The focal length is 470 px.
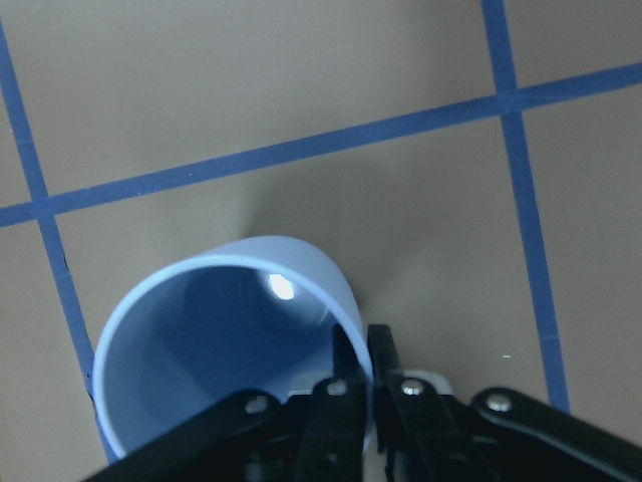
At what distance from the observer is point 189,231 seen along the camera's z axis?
23.4 centimetres

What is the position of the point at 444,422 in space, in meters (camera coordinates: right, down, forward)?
(0.026, 0.041, 0.105)

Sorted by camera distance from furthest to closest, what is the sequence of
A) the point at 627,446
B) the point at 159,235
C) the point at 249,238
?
the point at 159,235 > the point at 249,238 > the point at 627,446

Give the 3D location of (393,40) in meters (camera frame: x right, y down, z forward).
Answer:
(0.029, -0.091, 0.214)

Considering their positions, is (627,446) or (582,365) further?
(582,365)

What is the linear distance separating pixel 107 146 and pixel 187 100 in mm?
46

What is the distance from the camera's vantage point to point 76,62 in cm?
22.6

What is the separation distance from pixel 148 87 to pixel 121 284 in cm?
9.9

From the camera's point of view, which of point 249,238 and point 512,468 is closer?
point 512,468

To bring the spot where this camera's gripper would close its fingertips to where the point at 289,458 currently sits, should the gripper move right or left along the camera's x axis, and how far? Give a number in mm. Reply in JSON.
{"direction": "left", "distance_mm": 21}

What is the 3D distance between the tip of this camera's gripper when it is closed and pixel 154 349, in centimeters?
7.3

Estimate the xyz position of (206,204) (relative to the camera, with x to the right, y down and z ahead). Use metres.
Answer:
(-0.061, -0.017, 0.232)

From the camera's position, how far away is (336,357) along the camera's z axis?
0.479ft

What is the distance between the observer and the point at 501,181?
220 millimetres

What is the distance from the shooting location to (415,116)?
21.8 cm

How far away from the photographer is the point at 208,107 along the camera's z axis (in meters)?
0.224

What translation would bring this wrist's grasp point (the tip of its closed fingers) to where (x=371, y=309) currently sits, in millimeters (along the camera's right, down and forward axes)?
(10, -4, 74)

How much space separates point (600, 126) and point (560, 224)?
0.048m

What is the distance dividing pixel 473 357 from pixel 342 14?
17.5 cm

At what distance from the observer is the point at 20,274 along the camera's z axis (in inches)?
9.62

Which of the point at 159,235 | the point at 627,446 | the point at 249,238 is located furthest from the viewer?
the point at 159,235

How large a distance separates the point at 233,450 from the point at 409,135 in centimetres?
16.1

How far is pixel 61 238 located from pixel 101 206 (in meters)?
0.028

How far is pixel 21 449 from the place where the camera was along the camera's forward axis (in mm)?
259

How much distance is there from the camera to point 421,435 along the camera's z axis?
0.100m

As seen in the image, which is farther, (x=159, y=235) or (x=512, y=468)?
(x=159, y=235)

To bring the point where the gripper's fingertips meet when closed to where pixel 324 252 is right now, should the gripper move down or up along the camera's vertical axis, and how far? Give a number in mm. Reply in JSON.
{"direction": "up", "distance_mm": 32}
